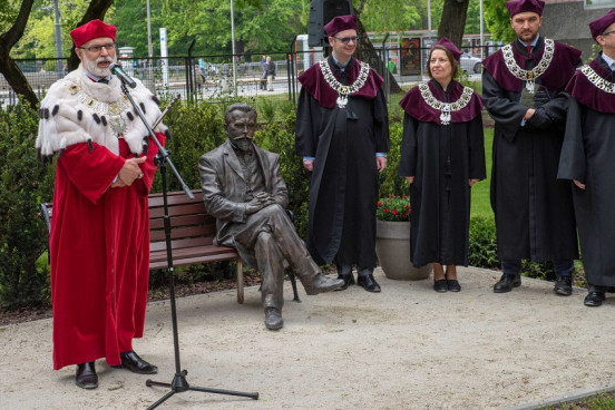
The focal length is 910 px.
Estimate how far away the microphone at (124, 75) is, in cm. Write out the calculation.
Opposite edges: (111, 65), (135, 87)
True span parallel to the image plane ≈ 18.1 cm
Apparent span = √((135 − 111)² + (87 − 65)²) = 33 px
Depth = focal length × true span ÷ apparent span = 910 × 18.1 ÷ 33 = 499.1 cm
